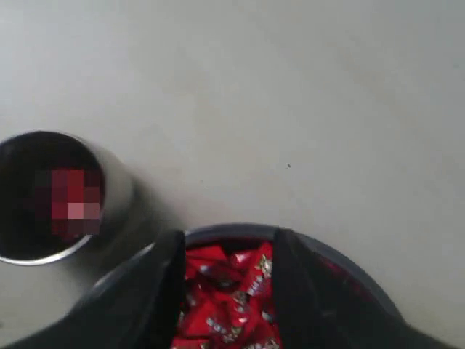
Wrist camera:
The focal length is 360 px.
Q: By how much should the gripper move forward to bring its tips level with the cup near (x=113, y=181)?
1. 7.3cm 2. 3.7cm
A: 1
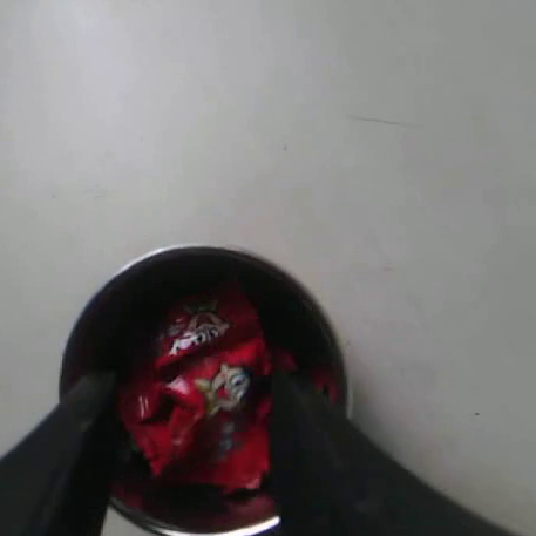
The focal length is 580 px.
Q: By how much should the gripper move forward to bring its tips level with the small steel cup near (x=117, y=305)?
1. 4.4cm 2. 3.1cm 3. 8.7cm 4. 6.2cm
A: 2
